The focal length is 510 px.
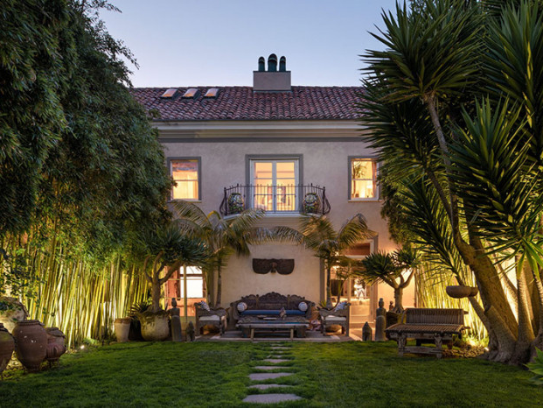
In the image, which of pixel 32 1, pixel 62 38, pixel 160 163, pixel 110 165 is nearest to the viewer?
pixel 32 1

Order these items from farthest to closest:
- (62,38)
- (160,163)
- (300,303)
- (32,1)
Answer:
(300,303), (160,163), (62,38), (32,1)

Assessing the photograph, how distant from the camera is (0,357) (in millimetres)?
6491

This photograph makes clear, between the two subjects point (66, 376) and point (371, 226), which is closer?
point (66, 376)

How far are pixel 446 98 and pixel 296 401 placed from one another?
504 cm

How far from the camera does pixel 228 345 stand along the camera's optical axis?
34.1 ft

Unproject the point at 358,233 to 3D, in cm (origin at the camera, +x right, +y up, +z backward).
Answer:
(234, -78, -1362)

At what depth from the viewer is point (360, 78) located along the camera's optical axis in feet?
26.0

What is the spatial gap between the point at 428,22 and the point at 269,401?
5.31m

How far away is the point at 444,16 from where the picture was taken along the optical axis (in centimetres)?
666

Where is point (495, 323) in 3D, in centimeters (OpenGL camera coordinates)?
(341, -182, -777)

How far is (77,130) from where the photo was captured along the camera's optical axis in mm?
7105

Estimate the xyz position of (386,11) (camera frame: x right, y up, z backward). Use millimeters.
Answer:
(1592, 2667, -7080)

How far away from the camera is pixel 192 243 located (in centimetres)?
1142

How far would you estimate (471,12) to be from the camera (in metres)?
6.99

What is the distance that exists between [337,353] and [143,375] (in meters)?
3.62

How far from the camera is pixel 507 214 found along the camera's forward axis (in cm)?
607

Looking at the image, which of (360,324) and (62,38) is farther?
(360,324)

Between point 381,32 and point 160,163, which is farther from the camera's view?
point 160,163

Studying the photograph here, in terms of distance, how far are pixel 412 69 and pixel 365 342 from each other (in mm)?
6005

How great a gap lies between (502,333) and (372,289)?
284 inches

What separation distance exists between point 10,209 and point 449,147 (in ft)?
17.8

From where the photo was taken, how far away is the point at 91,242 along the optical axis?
330 inches
